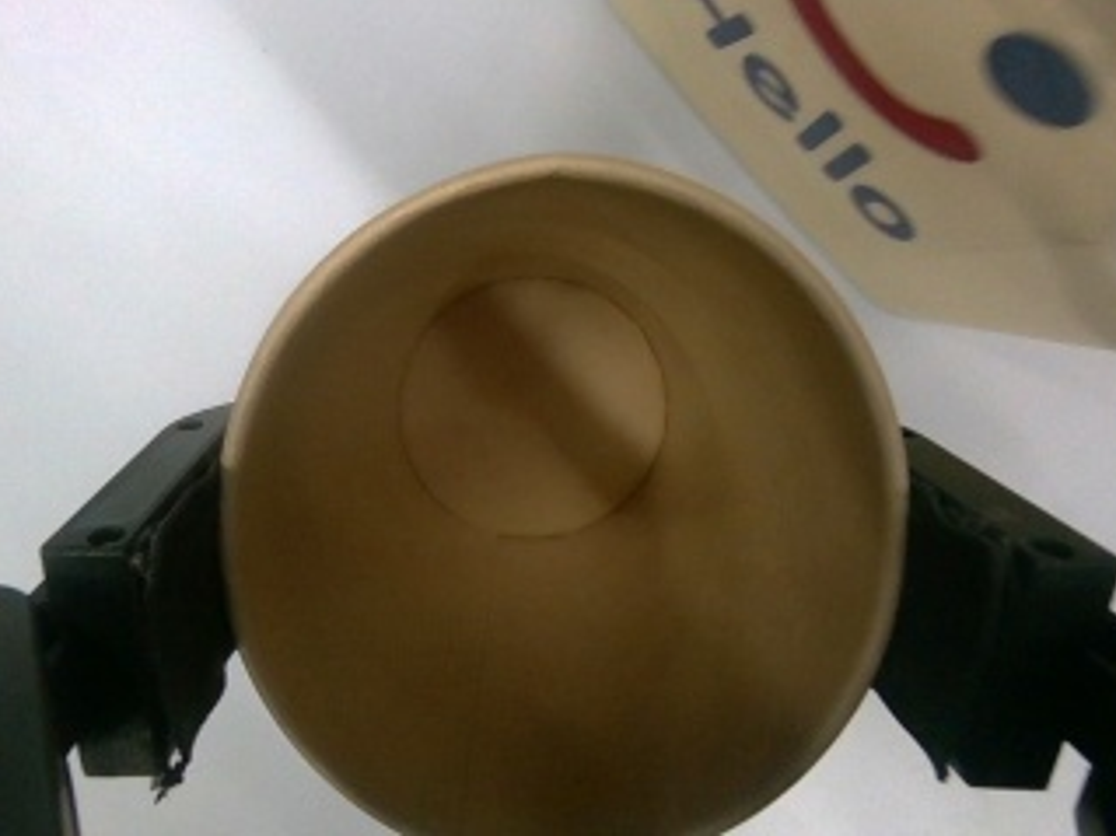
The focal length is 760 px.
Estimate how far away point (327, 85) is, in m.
0.193
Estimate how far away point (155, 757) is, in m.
0.072
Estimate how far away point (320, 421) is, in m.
0.098
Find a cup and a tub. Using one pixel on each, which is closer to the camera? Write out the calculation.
Cup: at (554, 522), depth ≈ 16.6 cm
Tub: at (939, 155), depth ≈ 11.5 cm
Comparison: 11.5 < 16.6
Closer: tub
